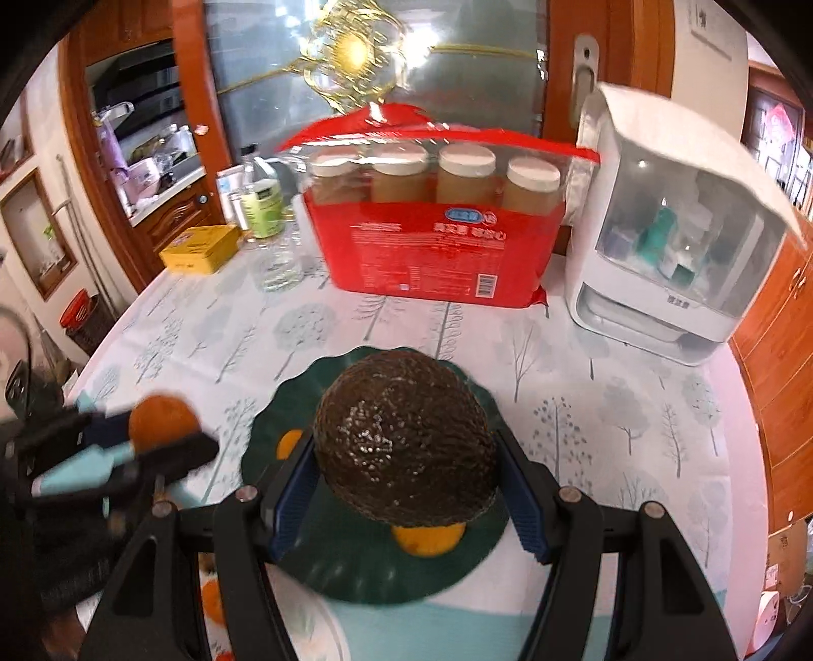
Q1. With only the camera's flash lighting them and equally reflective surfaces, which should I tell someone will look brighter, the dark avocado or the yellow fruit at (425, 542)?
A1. the dark avocado

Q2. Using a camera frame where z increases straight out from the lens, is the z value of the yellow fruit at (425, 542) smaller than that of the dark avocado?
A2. no

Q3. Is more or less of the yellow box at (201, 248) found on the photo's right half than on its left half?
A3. less

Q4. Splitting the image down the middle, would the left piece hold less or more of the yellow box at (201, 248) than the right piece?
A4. more

